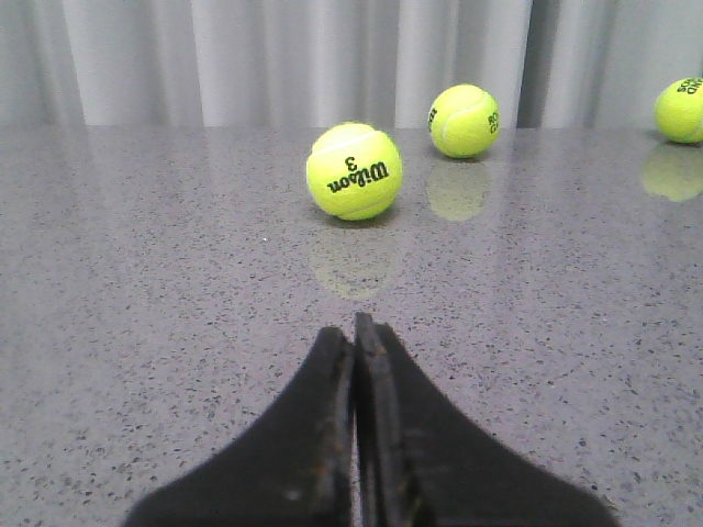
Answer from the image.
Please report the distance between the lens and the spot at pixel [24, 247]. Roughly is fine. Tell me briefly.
359mm from the camera.
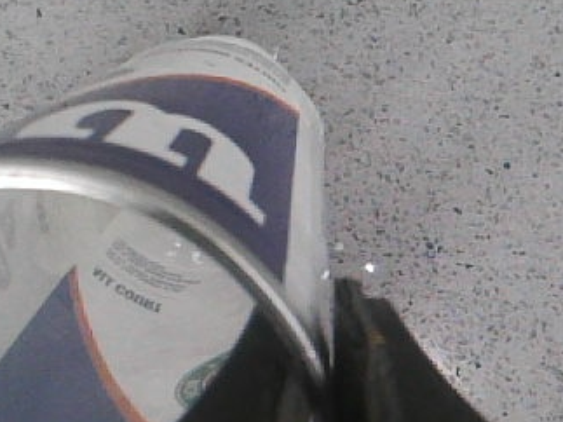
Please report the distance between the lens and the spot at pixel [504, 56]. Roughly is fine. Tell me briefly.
330mm from the camera.
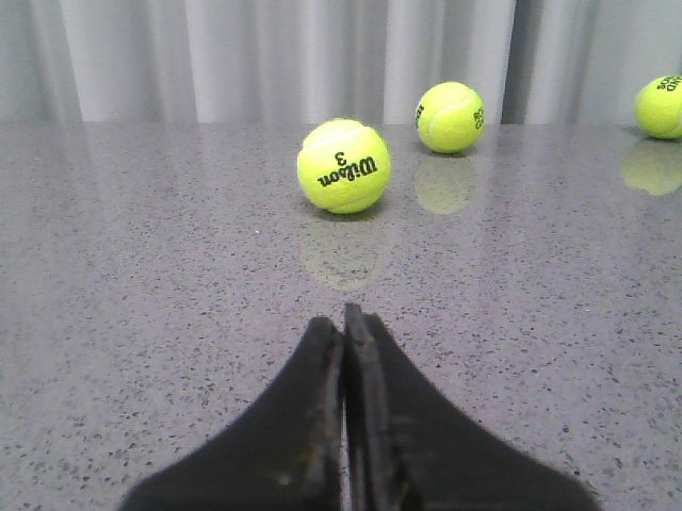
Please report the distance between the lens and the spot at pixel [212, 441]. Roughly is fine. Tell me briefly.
68mm from the camera.
